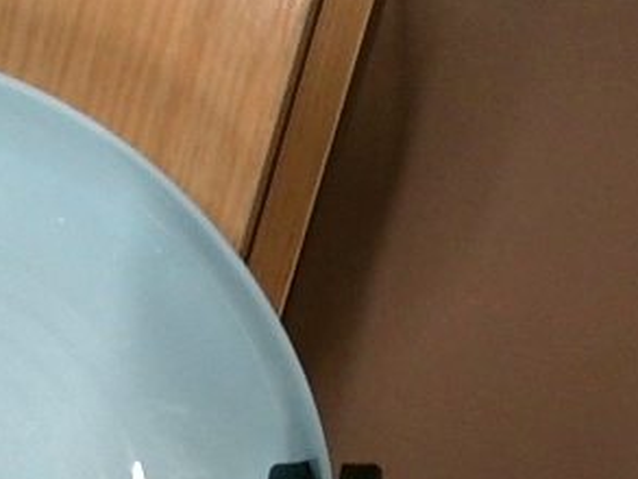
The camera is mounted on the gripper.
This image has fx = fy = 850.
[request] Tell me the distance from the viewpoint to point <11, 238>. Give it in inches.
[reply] 6.3
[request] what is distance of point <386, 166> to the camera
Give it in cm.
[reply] 32.1
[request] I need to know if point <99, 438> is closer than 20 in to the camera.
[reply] Yes
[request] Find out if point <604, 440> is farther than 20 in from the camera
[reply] No
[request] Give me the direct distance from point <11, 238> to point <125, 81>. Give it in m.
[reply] 0.036
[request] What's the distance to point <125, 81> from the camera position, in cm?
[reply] 16.1
